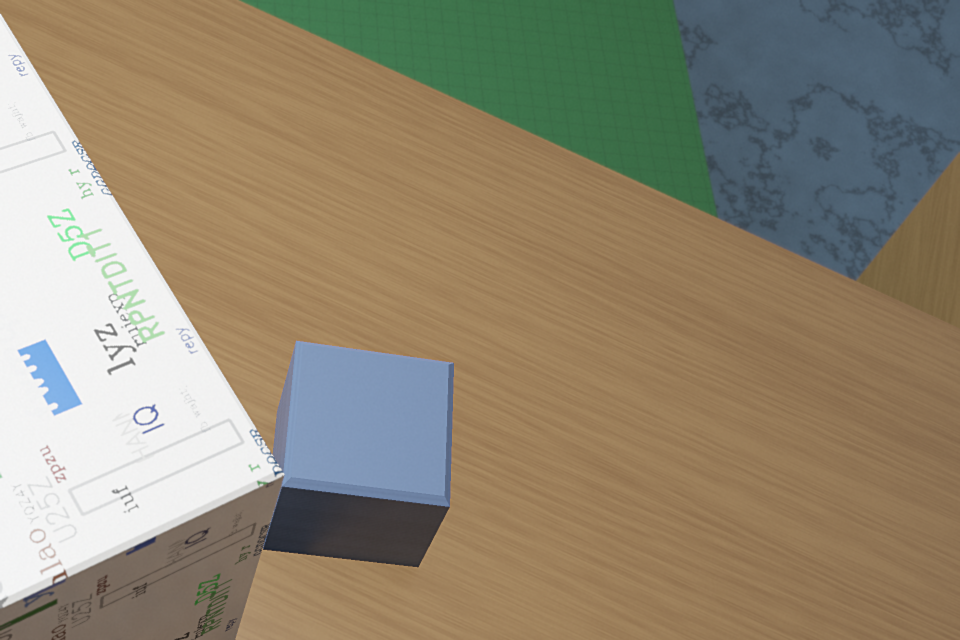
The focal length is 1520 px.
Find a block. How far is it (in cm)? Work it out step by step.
Pixel: (362, 455)
Edges: (351, 559), (375, 352)
Size in pixels = sqrt((375 - 351)^2 + (559 - 352)^2) = 208 px
True size ≈ 4.0 cm
Distance from the camera = focal length * true size / size in pixels = 1520 * 4.0 / 208 = 29.2 cm
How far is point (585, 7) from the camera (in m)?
1.290
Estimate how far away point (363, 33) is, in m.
1.212
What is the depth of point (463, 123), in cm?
35.9
